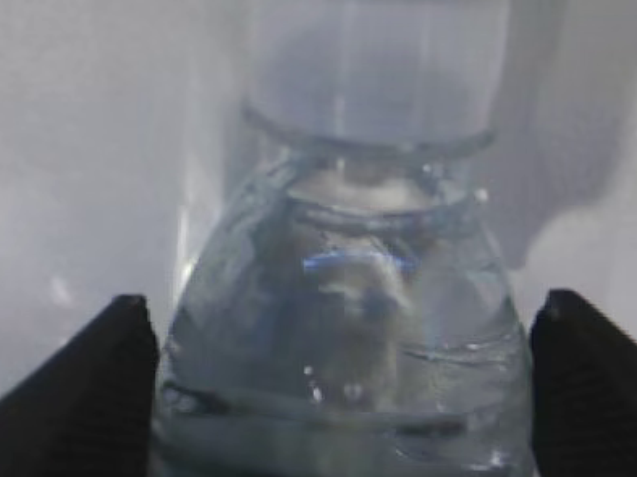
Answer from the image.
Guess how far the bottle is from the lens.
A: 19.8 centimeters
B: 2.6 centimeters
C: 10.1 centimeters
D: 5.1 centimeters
C: 10.1 centimeters
